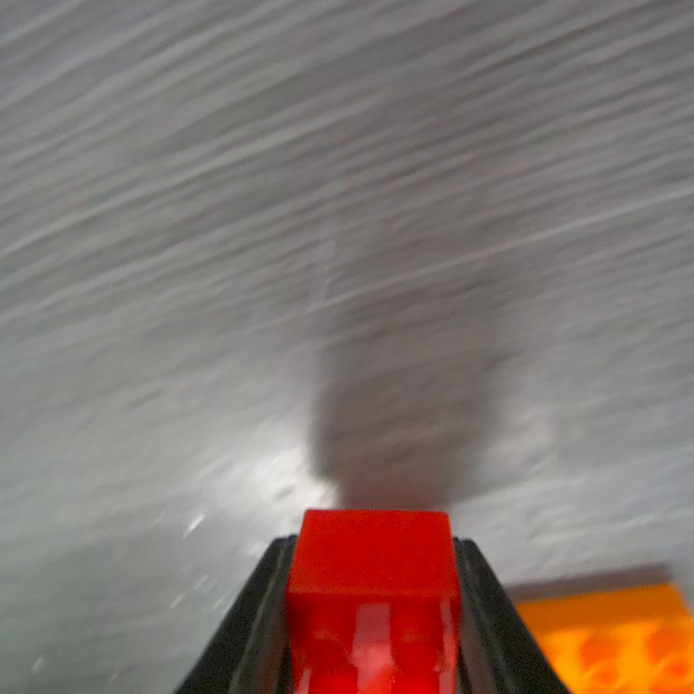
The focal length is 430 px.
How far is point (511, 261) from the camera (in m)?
0.086
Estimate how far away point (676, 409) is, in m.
0.092
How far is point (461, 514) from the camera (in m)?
0.107
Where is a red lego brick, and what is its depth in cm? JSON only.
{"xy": [372, 592], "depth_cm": 7.3}
